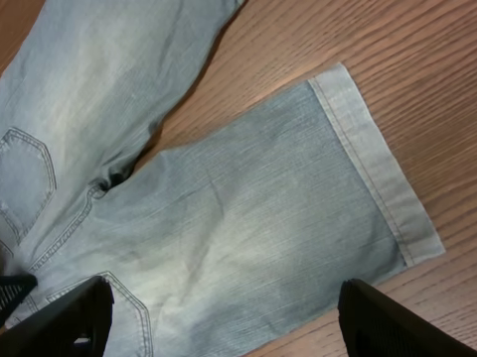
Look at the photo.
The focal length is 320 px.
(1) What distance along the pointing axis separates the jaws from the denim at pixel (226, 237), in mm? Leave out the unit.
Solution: 222
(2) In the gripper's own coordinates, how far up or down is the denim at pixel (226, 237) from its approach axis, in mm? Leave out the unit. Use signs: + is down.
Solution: 135
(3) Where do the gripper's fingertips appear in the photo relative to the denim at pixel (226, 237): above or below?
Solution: below
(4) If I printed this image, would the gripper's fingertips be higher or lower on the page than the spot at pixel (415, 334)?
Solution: higher
